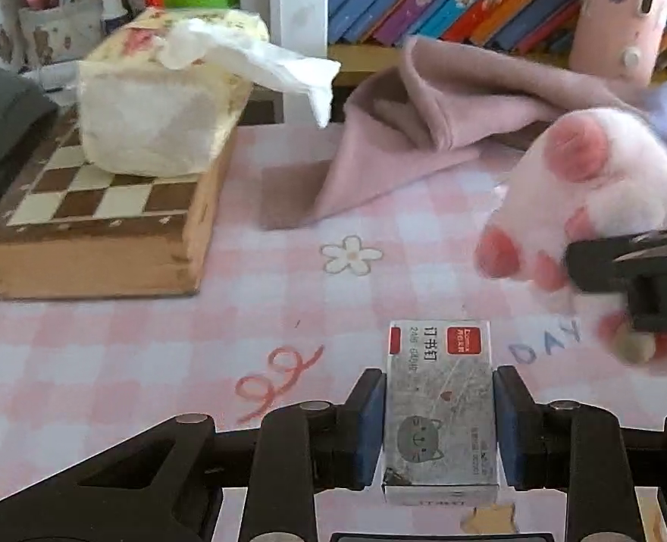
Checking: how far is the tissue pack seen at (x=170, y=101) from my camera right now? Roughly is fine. 30 cm
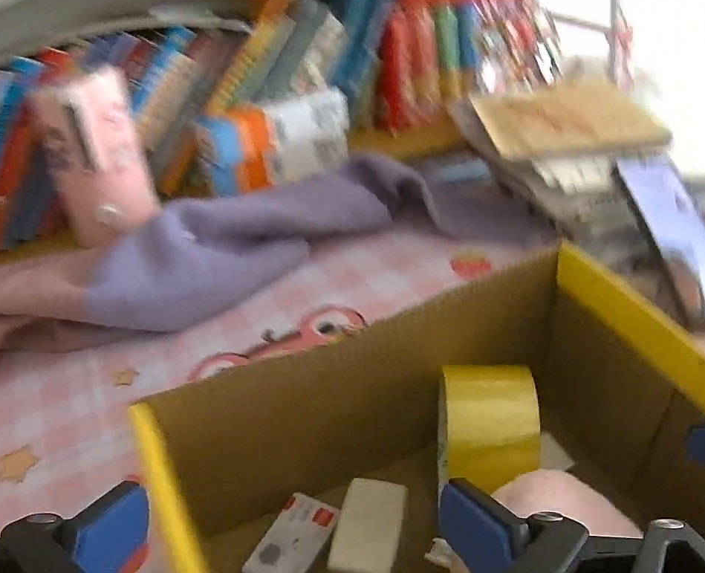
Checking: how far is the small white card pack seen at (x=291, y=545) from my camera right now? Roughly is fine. 26 cm
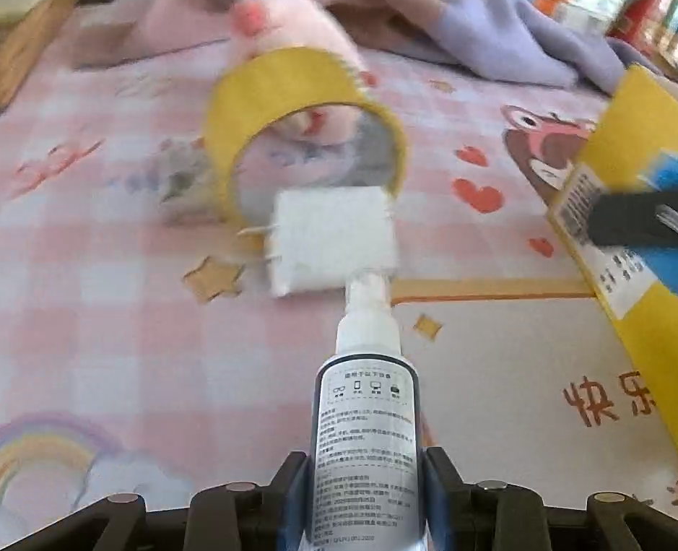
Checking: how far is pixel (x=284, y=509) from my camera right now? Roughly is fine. 10 cm
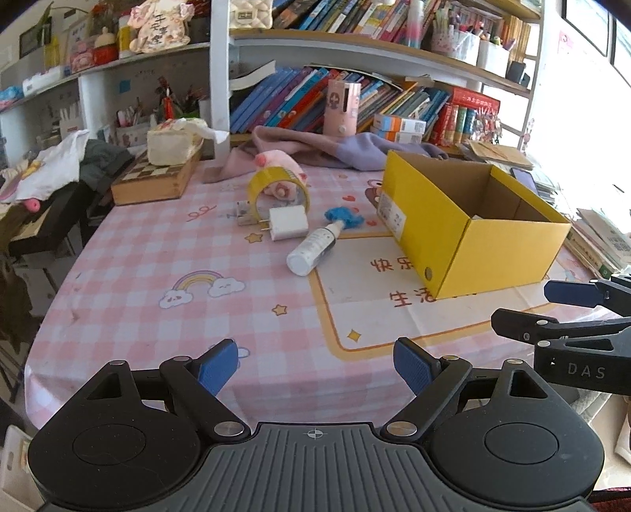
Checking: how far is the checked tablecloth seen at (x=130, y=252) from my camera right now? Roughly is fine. 37 cm
